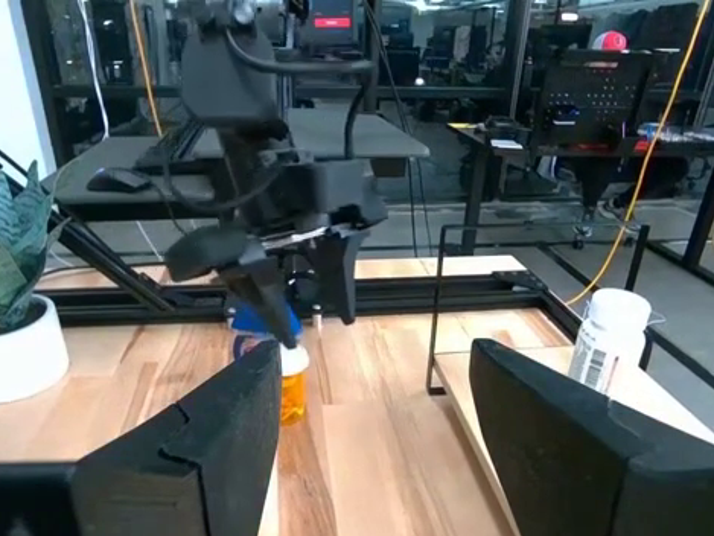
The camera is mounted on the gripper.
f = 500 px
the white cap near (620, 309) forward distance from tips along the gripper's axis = 0.27 metres.
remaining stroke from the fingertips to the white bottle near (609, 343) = 0.26 metres.
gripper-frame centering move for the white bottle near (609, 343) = 0.21 metres right and 0.14 metres down.
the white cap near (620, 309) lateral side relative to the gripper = Right.
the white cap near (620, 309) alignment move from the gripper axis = 0.22 metres right and 0.11 metres down.
